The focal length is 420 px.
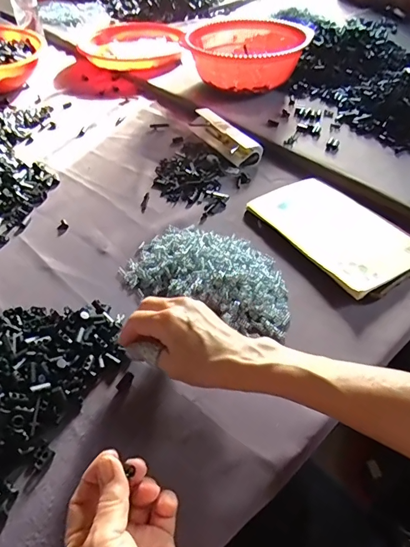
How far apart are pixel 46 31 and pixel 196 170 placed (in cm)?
81.4

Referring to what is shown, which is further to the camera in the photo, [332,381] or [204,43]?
[204,43]

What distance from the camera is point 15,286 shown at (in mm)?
500

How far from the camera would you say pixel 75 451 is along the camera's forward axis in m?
0.361

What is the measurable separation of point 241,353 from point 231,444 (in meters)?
0.081

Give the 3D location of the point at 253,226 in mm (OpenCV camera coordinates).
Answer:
(65, -63, 574)

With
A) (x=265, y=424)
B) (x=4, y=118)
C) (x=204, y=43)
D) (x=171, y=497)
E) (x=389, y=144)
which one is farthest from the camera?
(x=204, y=43)

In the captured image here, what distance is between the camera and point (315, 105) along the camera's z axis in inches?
31.85

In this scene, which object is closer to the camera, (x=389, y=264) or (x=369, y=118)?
(x=389, y=264)

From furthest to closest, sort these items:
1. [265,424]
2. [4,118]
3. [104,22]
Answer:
1. [104,22]
2. [4,118]
3. [265,424]

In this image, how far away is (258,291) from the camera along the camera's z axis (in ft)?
1.530

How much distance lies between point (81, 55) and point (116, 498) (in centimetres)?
102.0

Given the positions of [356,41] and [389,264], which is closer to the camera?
[389,264]

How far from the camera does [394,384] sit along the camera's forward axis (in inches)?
12.48

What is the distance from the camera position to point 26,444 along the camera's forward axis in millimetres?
353

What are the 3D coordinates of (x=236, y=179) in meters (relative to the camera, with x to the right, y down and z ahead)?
(0.048, -0.145, 0.653)

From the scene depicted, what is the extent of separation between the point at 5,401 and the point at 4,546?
0.348 feet

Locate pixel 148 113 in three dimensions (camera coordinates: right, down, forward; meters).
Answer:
(-0.109, -0.309, 0.822)

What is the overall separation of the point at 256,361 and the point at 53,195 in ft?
1.435

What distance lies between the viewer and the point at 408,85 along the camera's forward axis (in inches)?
29.15

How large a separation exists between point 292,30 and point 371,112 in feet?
0.878

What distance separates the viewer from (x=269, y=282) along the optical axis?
48.3 cm

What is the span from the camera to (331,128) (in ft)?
2.429
